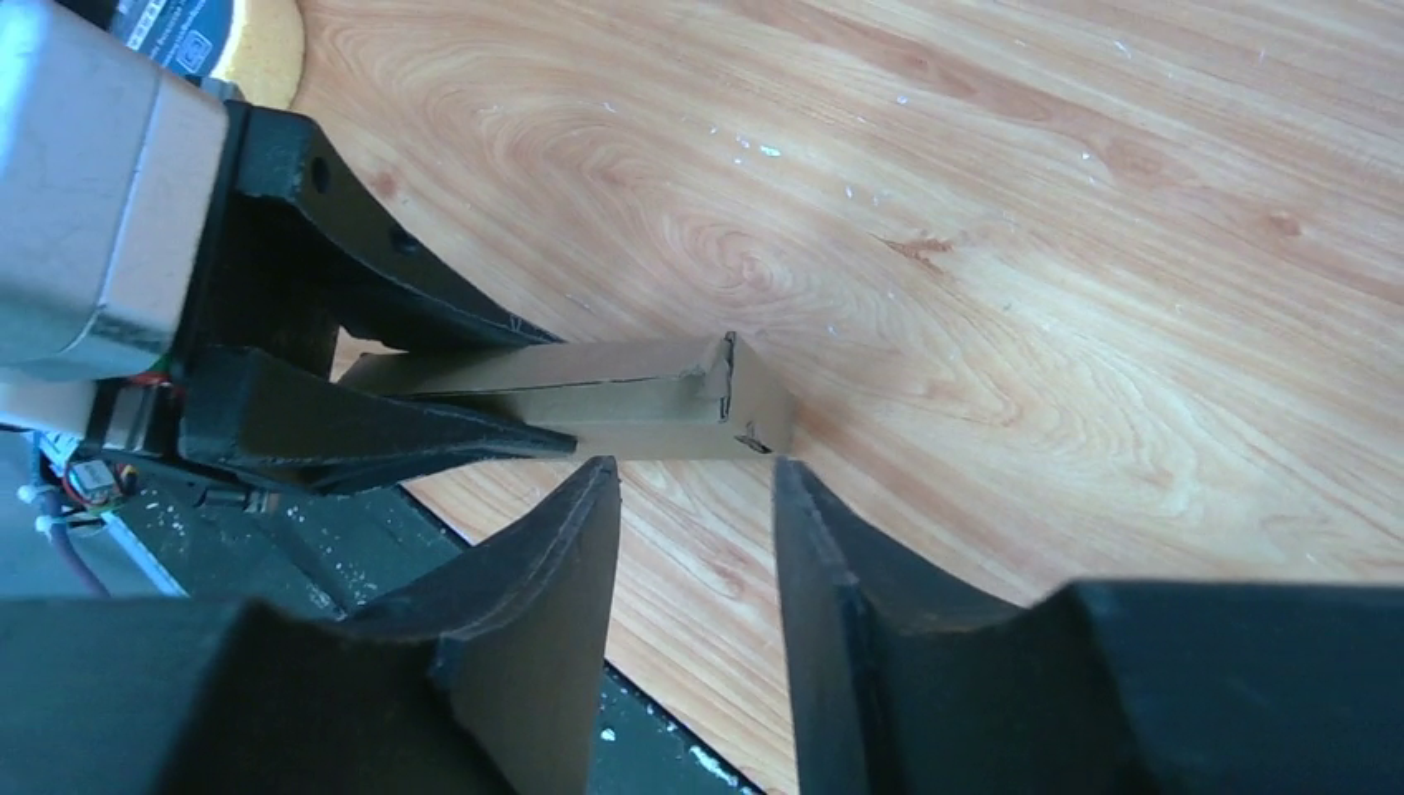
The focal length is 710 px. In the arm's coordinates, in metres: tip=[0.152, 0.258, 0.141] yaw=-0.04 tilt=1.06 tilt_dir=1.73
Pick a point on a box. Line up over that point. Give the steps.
Box: at (659, 398)
Where the gripper would land: (797, 487)
Error right in the image ≈ -0.018 m
Error up in the image ≈ 0.022 m
Image right, in the arm's axes = (cos(yaw), sin(yaw)) = (cos(-0.04), sin(-0.04)) = (0.999, -0.040)
Image up, in the arm's axes = (-sin(yaw), cos(yaw)) = (0.040, 0.999)
Move = error right · image right + error up · image up = -0.018 · (0.999, -0.040) + 0.022 · (0.040, 0.999) = (-0.017, 0.023) m
New position = tip + move = (0.152, 0.258) + (-0.017, 0.023) = (0.135, 0.281) m
Length of the move = √((-0.017)² + 0.023²) = 0.029 m
Lined up before moving (within 0.02 m)? 0.029 ≥ 0.02, so no
